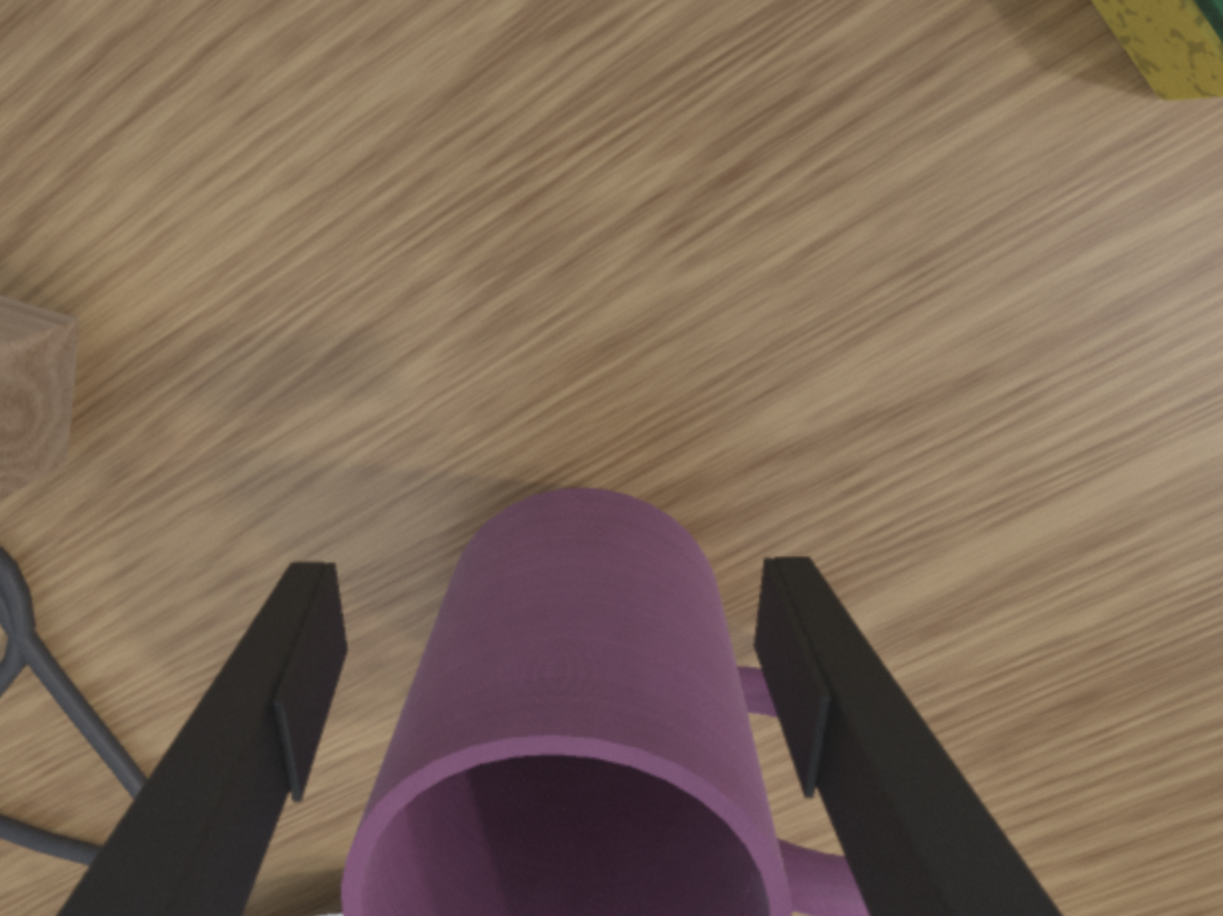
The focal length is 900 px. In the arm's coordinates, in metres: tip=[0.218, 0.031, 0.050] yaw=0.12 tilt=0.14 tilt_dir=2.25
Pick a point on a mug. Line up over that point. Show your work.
Mug: at (579, 842)
Spot straight below the gripper: (577, 408)
Error right in the image ≈ 0.002 m
Error up in the image ≈ -0.081 m
Image right, in the arm's axes = (cos(yaw), sin(yaw)) = (cos(0.12), sin(0.12)) = (0.993, 0.120)
Image up, in the arm's axes = (-sin(yaw), cos(yaw)) = (-0.120, 0.993)
Move = error right × image right + error up × image up = 0.002 × (0.993, 0.120) + (-0.081) × (-0.120, 0.993) = (0.012, -0.080) m
Goal = tip + move = (0.218, 0.031) + (0.012, -0.080) = (0.230, -0.049) m
Length of the move = √(0.012² + (-0.080)²) = 0.081 m
Lined up before moving (within 0.02 m)? 0.081 ≥ 0.02, so no
